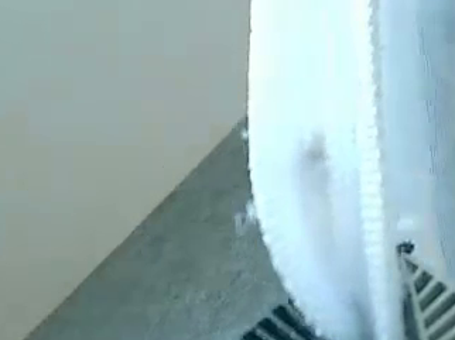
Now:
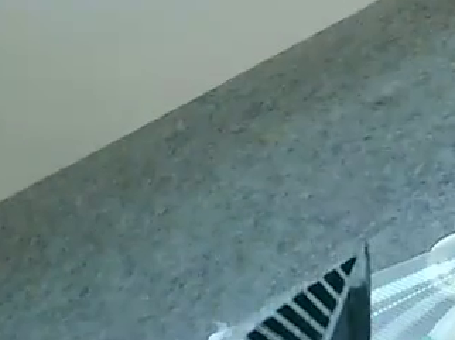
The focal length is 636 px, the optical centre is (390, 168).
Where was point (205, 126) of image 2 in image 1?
[179, 222]
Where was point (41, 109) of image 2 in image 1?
[18, 256]
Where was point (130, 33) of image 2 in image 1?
[81, 156]
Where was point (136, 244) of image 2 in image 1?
out of view
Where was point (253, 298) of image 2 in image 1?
out of view
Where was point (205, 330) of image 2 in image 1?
out of view
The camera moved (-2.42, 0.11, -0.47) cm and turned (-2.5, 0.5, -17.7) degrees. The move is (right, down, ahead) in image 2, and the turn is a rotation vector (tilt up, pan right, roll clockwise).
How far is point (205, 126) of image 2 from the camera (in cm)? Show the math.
Same point in image 1: (179, 222)
Lens distortion: small
Without the rotation = (179, 222) rotated by (2.5, -0.5, 17.7) degrees = (171, 127)
Parallax in x = 171 - 205 = -34 px
Pixels from centre = 171 - 390 = -219 px
Depth = (focal length * move right - pixels from centre * move ahead) / parallax = (636 * (-2.42) - (-219) * (-0.47)) / (-34) = (-1539.12 - 102.93) / (-34) = -1642.05 / (-34) = 48.3 cm
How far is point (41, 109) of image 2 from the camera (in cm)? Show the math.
Same point in image 1: (18, 256)
Lens distortion: small
Without the rotation = (18, 256) rotated by (2.5, -0.5, 17.7) degrees = (6, 110)
Parallax in x = 6 - 41 = -35 px
Pixels from centre = 6 - 390 = -384 px
Depth = (focal length * move right - pixels from centre * move ahead) / parallax = (636 * (-2.42) - (-384) * (-0.47)) / (-35) = (-1539.12 - 180.48) / (-35) = -1719.6 / (-35) = 49.1 cm
